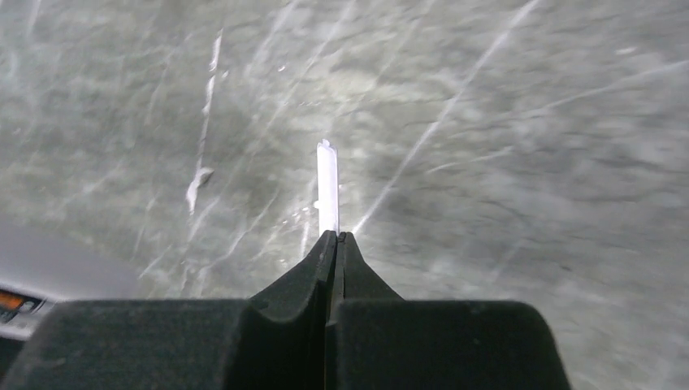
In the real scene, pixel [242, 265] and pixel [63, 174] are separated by 0.15 metres, point to point.
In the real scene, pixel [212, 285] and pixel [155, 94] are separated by 0.13 metres, point to point.
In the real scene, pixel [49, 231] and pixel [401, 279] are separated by 0.27 metres, point to point.
